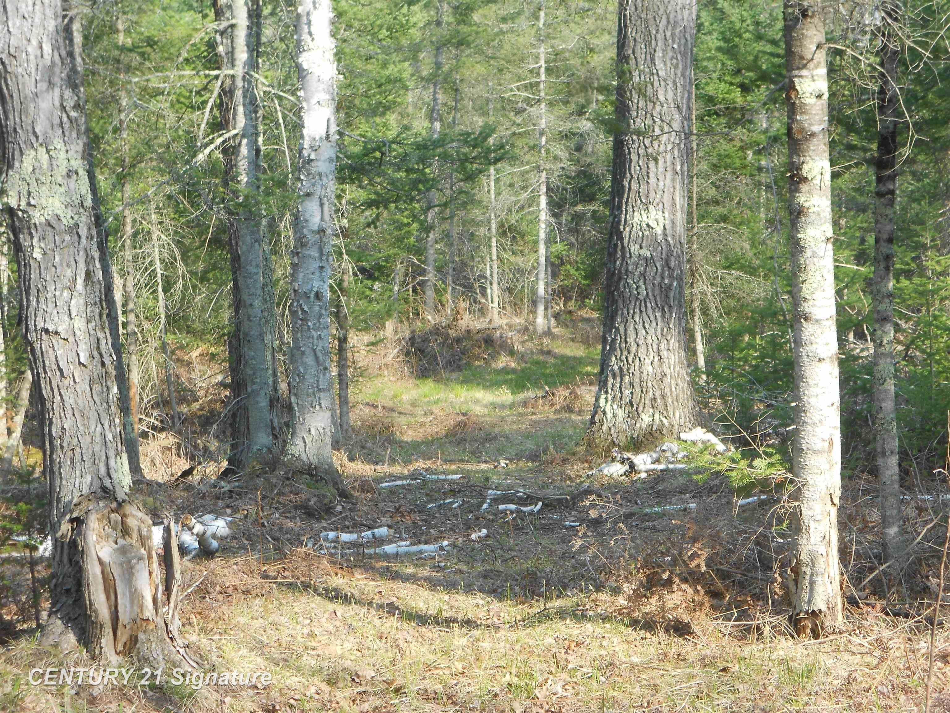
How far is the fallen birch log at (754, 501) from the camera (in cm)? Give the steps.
Edges: (736, 505), (771, 497)
True size ≈ 22.2 cm
Size in pixels = √((771 - 736)² + (505 - 497)²) = 36 px
Focal length ≈ 2360 px
Depth = focal length × true size / size in pixels = 2360 × 22.2 / 36 = 1455.3 cm
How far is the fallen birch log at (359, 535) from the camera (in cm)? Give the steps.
Edges: (320, 538), (391, 532)
True size ≈ 39.1 cm
Size in pixels = √((391 - 320)² + (538 - 532)²) = 71 px
Depth = focal length × true size / size in pixels = 2360 × 39.1 / 71 = 1299.7 cm
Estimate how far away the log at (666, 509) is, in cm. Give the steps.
Edges: (636, 511), (697, 505)
True size ≈ 37.2 cm
Size in pixels = √((697 - 636)² + (511 - 505)²) = 61 px
Depth = focal length × true size / size in pixels = 2360 × 37.2 / 61 = 1439.2 cm
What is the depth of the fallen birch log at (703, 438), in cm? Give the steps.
Edges: (679, 434), (727, 449)
True size ≈ 37.0 cm
Size in pixels = √((727 - 679)² + (449 - 434)²) = 50 px
Depth = focal length × true size / size in pixels = 2360 × 37.0 / 50 = 1746.4 cm
